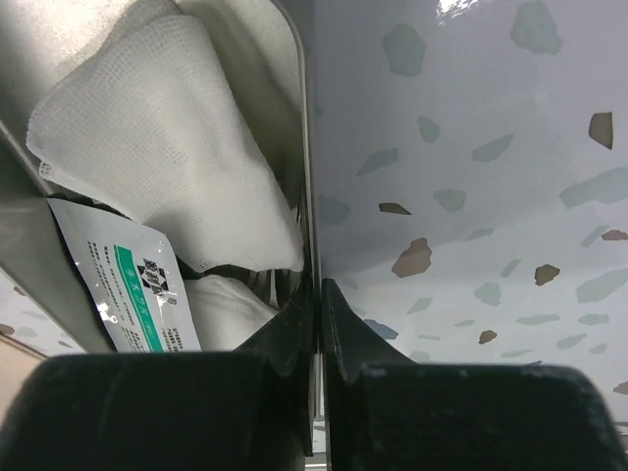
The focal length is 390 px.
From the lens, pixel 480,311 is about 162mm away.
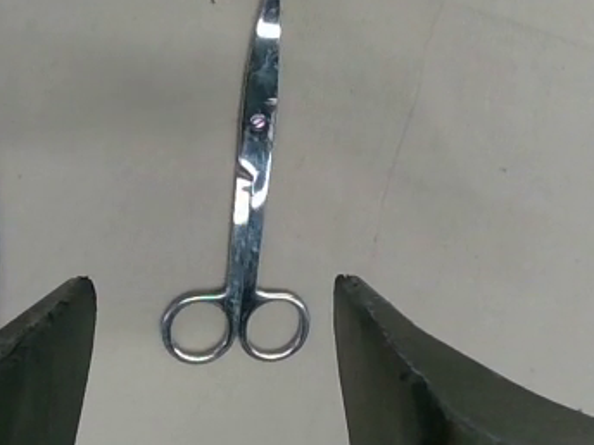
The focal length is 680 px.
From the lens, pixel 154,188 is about 214mm away.
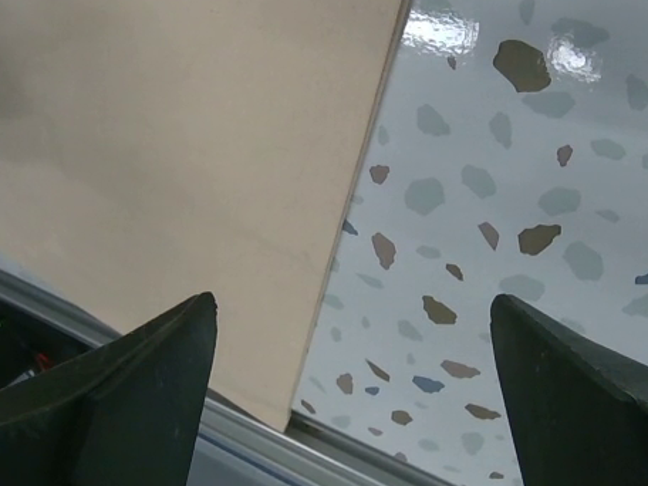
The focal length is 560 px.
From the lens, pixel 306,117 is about 244mm away.
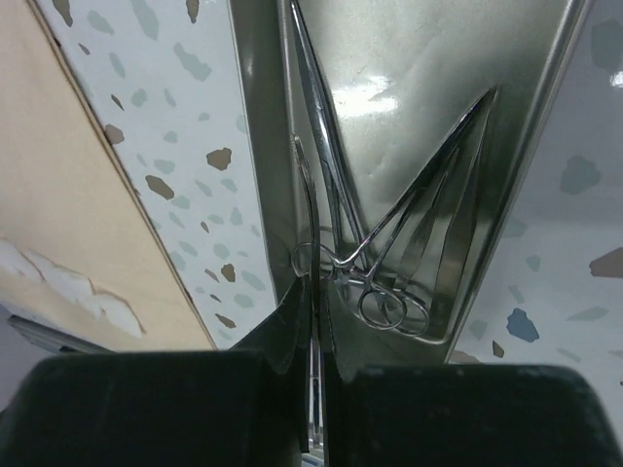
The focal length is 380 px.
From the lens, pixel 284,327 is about 93mm away.
